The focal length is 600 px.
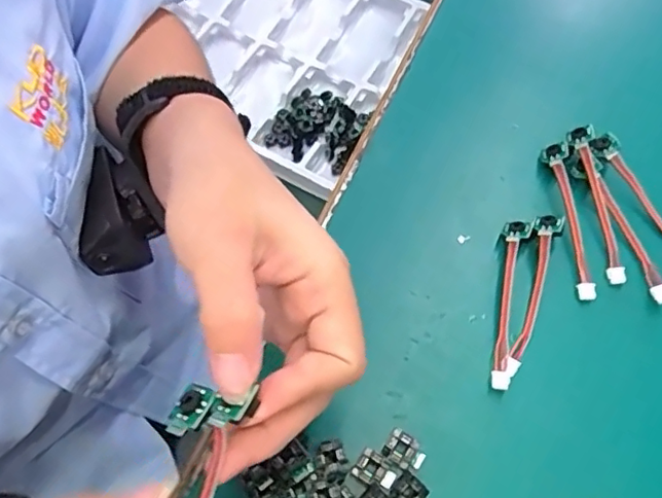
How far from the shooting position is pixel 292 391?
200 mm

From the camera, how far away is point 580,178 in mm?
328

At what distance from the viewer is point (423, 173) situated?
80.6 centimetres

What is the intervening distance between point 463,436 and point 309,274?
0.13m

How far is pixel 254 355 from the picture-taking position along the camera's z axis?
0.20 meters

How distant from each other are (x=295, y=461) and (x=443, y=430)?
71mm

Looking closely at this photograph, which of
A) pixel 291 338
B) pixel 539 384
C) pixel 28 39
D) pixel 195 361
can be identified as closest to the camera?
pixel 291 338

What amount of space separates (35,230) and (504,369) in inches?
8.56

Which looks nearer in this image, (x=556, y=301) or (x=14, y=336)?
(x=14, y=336)

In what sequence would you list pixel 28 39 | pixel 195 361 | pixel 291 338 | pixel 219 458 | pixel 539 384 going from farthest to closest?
pixel 195 361, pixel 539 384, pixel 28 39, pixel 291 338, pixel 219 458

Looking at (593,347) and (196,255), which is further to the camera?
(593,347)

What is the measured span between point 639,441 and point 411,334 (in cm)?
11.4

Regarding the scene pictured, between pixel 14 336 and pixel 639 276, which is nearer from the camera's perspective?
pixel 14 336

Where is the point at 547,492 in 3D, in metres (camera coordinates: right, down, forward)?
(0.097, 0.109, 0.269)

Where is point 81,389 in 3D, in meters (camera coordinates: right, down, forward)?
(-0.132, 0.075, 0.320)

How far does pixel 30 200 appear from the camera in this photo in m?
0.25

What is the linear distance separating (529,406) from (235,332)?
0.16 meters

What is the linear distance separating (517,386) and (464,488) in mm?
55

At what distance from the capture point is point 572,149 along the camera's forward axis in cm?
32.7

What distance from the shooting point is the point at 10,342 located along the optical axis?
0.26 metres

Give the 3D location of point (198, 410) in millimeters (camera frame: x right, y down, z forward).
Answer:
(-44, 53, 199)

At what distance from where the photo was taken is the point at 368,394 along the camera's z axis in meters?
0.29

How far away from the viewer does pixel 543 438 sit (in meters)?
0.28
